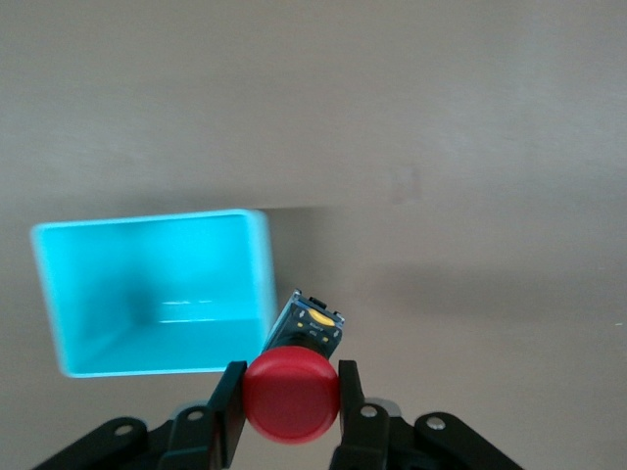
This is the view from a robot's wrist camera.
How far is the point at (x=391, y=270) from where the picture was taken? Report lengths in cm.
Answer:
30.9
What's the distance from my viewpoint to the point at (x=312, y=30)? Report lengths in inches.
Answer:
10.9
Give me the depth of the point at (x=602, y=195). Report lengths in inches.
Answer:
11.5
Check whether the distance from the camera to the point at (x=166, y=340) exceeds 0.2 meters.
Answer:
Yep.
